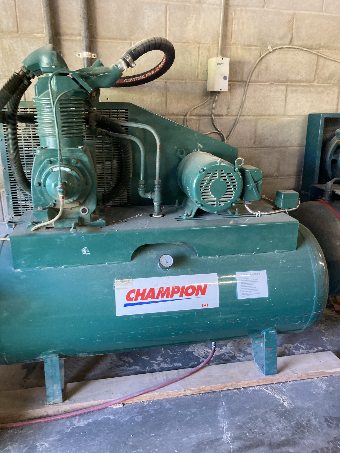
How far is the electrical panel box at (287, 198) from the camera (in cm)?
181.9
